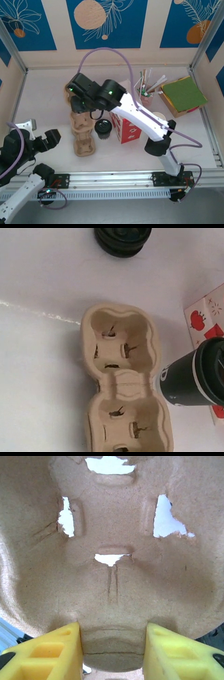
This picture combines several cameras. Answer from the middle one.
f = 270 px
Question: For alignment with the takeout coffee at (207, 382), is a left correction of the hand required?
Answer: no

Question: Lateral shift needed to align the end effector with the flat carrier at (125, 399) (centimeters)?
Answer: right: 0.5 centimeters

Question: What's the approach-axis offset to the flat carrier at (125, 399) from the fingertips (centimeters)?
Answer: about 19.2 centimeters

